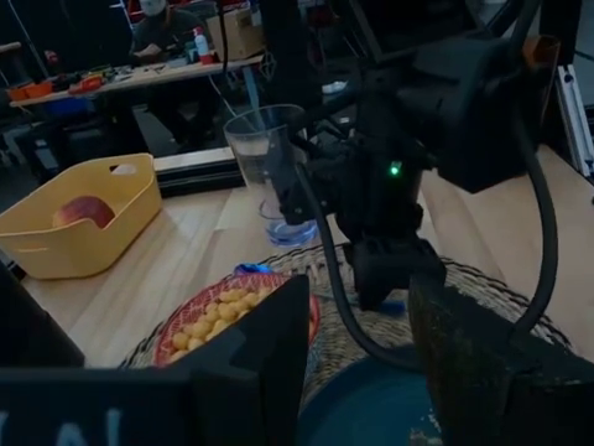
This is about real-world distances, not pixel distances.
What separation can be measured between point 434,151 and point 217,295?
0.211 metres

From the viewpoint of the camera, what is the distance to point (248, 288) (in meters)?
0.332

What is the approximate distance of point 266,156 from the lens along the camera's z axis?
402mm

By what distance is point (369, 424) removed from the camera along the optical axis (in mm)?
250

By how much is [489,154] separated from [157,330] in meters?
0.336

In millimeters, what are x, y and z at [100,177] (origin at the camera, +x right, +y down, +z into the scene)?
(-298, -69, 635)

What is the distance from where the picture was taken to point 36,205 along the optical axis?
0.561 meters

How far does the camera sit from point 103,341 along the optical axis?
404mm

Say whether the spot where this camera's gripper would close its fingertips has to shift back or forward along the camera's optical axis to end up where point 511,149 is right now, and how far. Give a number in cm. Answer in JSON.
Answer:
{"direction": "forward", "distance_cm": 9.2}

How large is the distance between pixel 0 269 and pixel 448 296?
13.62 inches

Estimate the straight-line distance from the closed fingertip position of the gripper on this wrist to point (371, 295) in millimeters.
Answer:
139

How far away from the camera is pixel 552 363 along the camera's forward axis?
5.7 centimetres

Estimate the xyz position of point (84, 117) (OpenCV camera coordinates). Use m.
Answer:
(-1.428, -0.715, 2.822)

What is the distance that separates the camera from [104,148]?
2.668m

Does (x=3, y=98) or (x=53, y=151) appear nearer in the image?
(x=53, y=151)

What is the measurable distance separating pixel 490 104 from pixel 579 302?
0.226 m

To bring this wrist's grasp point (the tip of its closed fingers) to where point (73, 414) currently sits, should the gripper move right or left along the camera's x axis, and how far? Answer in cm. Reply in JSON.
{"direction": "left", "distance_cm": 3.8}

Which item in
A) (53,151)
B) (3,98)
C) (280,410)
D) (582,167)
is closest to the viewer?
(280,410)

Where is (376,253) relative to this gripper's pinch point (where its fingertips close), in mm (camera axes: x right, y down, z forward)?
(30, -1, 136)

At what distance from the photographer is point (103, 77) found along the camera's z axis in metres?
2.790

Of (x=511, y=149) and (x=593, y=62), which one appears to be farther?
(x=593, y=62)

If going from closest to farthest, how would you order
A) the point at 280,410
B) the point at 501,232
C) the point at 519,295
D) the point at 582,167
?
1. the point at 280,410
2. the point at 519,295
3. the point at 501,232
4. the point at 582,167

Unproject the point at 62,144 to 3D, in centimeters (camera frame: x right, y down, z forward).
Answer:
(-151.4, -51.0, 271.6)

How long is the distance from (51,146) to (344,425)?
9.919 ft

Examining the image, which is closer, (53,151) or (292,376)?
(292,376)

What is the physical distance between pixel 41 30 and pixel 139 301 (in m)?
4.073

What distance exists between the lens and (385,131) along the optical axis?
0.252m
